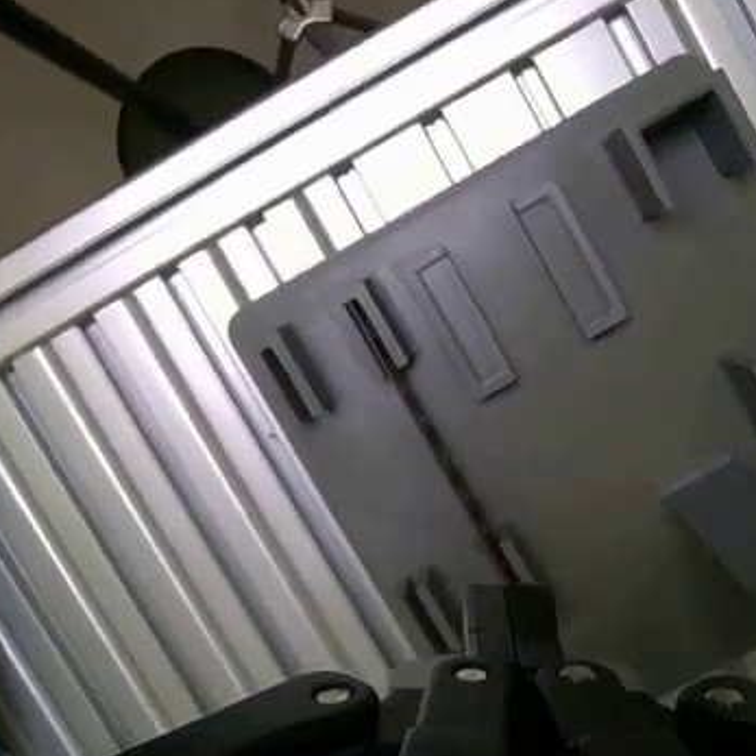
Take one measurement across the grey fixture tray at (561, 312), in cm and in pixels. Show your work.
True size ~ 21.6 cm
Edge pixels: (463, 182), (736, 656)
Size in the image = sqrt((736 - 463)**2 + (656 - 182)**2) = 547 px
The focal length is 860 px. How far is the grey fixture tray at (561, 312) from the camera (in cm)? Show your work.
Distance from the camera = focal length * true size / size in the image = 860 * 21.6 / 547 = 34.0 cm
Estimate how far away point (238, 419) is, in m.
0.35
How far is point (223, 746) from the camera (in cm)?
10.1
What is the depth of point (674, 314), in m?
0.33
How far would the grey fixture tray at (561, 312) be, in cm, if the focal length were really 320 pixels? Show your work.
Distance from the camera = focal length * true size / size in the image = 320 * 21.6 / 547 = 12.6 cm
